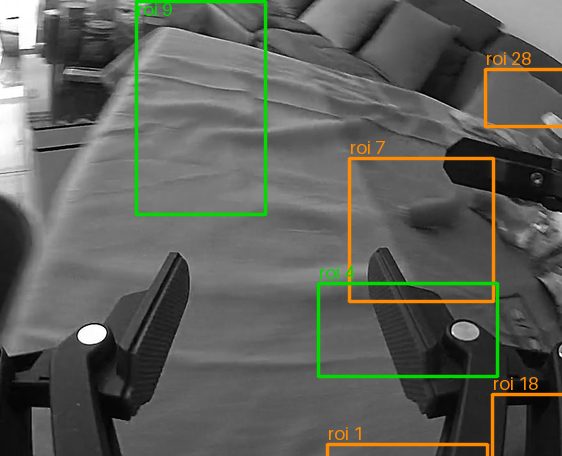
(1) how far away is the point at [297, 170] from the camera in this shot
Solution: 251 millimeters
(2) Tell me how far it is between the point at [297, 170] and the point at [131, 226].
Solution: 120 millimeters
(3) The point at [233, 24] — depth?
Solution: 1788 millimeters
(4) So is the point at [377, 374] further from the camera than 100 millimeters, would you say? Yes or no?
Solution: Yes
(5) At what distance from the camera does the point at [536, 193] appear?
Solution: 120 millimeters
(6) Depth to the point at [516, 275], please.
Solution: 252 millimeters
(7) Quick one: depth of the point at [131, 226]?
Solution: 171 millimeters
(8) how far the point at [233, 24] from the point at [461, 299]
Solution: 1956 millimeters
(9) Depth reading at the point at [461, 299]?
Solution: 214 millimeters
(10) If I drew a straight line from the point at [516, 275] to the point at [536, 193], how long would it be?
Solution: 164 millimeters
